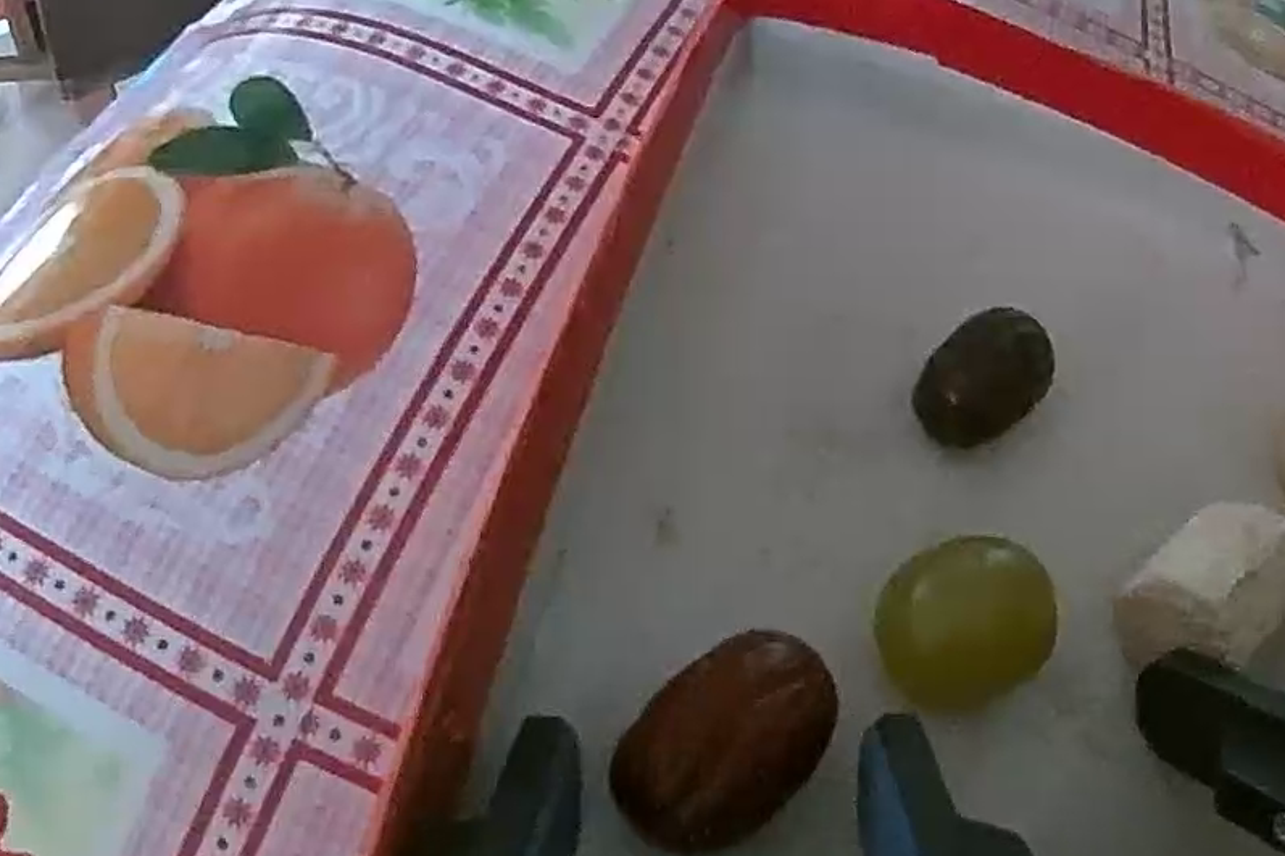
the brown date at (732, 734) width estimate (cm) = 2.1
the brown date at (732, 734) maximum length (cm) = 3.1
